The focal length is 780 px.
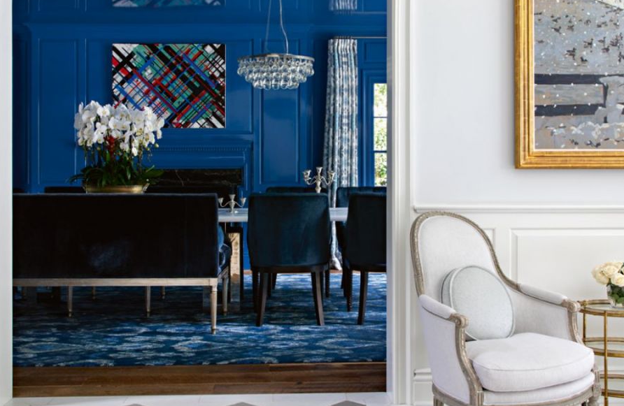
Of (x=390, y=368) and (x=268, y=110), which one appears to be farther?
(x=268, y=110)

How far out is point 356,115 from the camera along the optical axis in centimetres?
821

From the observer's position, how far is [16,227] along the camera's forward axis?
4.62 meters

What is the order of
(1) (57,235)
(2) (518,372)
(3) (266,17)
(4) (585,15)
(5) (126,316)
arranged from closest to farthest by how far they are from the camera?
1. (2) (518,372)
2. (4) (585,15)
3. (1) (57,235)
4. (5) (126,316)
5. (3) (266,17)

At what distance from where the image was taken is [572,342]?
3094mm

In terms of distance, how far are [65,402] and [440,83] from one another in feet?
7.54

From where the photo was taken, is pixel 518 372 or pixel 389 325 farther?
pixel 389 325

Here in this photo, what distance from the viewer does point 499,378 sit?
9.36 feet

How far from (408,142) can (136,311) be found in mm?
3089

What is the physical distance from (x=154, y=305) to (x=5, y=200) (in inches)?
103

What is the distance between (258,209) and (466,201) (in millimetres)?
1940

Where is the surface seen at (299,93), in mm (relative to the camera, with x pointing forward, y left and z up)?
(8153, 128, 1142)

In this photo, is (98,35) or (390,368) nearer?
(390,368)

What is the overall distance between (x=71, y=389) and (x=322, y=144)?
476 cm

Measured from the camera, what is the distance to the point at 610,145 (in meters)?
3.63

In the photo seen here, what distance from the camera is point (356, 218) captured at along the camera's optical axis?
5.36m

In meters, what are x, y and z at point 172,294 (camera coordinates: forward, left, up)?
(6.67, 1.18, -0.77)

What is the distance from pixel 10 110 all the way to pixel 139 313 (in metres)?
2.53

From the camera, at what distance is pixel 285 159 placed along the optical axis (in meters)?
8.11

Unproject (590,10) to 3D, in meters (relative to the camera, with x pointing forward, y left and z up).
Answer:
(3.60, -1.29, 0.89)

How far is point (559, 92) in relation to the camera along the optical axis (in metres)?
3.61

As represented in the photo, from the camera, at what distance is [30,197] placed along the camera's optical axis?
4.57 meters

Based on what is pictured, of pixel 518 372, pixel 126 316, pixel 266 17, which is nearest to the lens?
pixel 518 372
